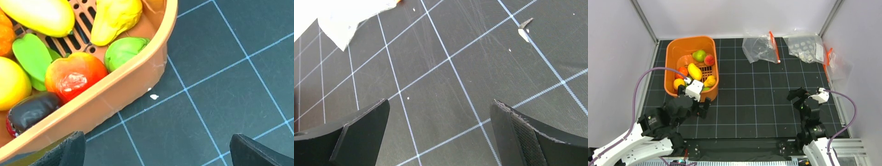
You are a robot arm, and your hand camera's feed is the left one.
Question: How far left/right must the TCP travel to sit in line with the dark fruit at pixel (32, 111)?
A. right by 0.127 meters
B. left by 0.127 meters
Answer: B

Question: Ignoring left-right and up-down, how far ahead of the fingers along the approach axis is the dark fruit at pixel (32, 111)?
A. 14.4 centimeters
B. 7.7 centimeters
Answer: B

